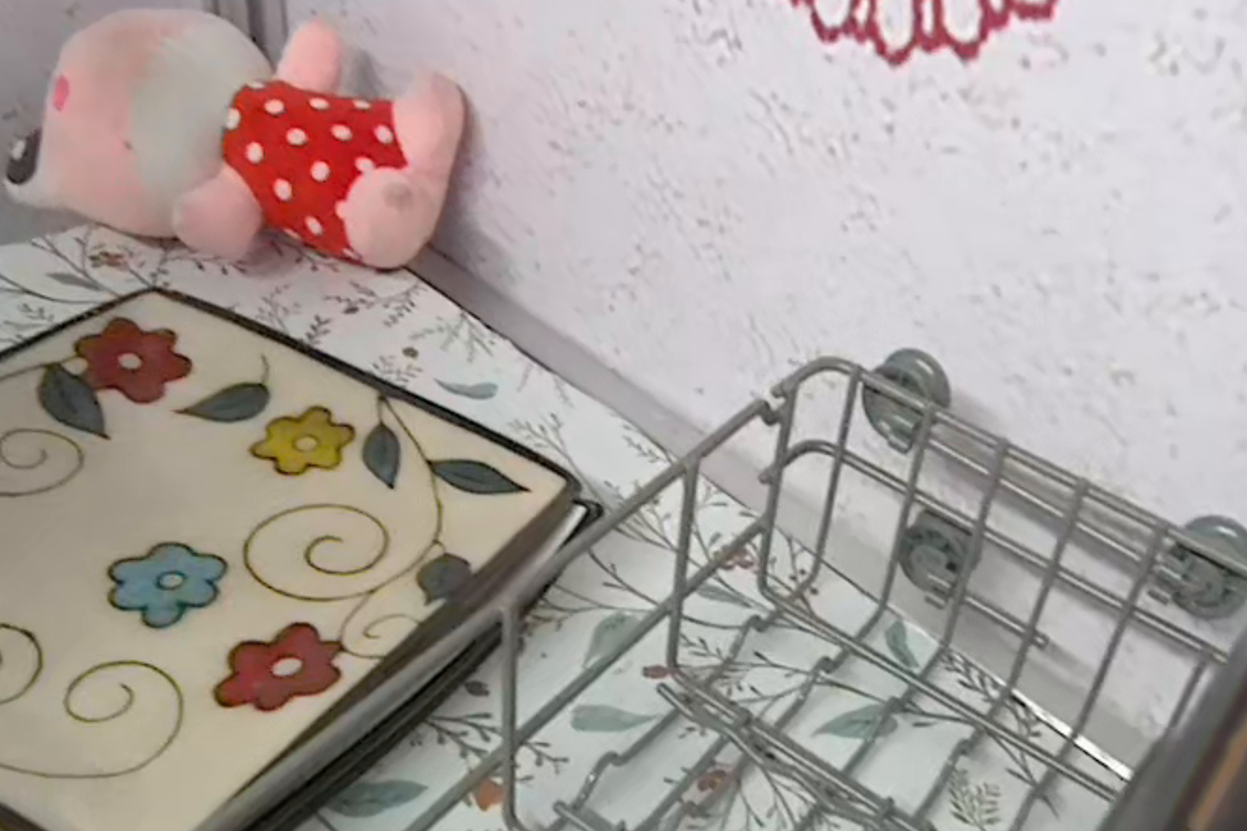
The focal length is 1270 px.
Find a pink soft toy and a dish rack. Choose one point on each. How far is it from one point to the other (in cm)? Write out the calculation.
Pink soft toy: pixel (198, 147), depth ≈ 58.7 cm
Dish rack: pixel (913, 627), depth ≈ 49.9 cm
Gap across the image ≈ 38.3 cm
Depth gap = 58.7 - 49.9 = 8.8 cm
Distance = sqrt(gap across the image^2 + depth gap^2) = sqrt(38.3^2 + 8.8^2) = 39.3 cm
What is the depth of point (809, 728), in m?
0.455
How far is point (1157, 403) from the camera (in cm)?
45.6
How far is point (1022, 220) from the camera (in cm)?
46.0
